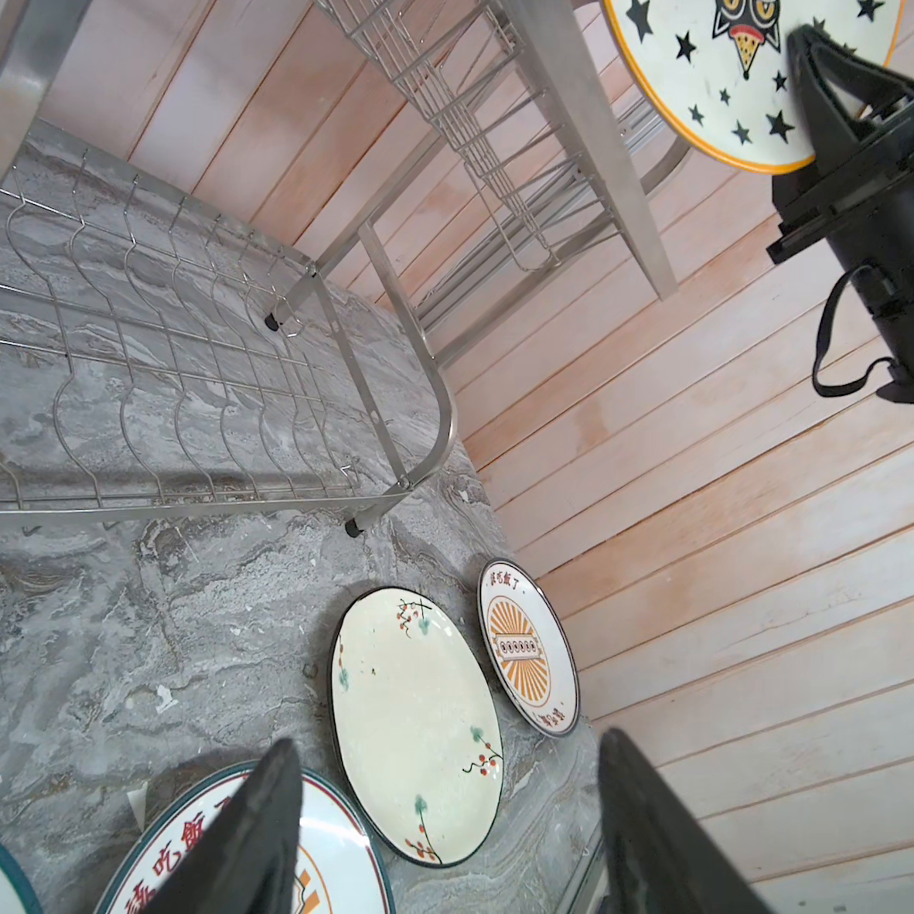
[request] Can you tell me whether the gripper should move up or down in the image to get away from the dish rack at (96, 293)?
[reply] down
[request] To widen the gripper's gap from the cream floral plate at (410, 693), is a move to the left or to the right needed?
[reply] right
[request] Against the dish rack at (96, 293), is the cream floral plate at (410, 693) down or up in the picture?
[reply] down
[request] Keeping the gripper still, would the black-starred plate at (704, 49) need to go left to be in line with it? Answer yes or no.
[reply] Yes.
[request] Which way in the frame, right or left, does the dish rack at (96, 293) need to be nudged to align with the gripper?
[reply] right
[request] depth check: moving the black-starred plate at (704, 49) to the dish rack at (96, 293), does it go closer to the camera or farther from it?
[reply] farther
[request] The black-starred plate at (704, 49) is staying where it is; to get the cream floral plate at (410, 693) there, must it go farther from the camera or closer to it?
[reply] closer
